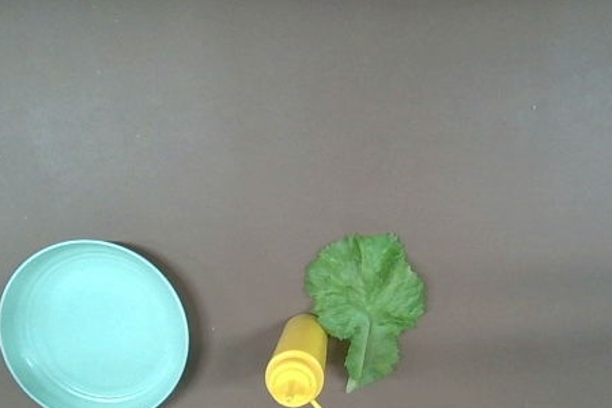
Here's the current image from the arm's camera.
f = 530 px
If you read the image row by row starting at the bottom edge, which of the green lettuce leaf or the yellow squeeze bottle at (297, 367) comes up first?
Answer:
the yellow squeeze bottle
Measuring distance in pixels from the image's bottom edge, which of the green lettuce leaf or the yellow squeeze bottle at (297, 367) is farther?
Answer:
the green lettuce leaf
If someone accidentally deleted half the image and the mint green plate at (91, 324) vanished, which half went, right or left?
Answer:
left
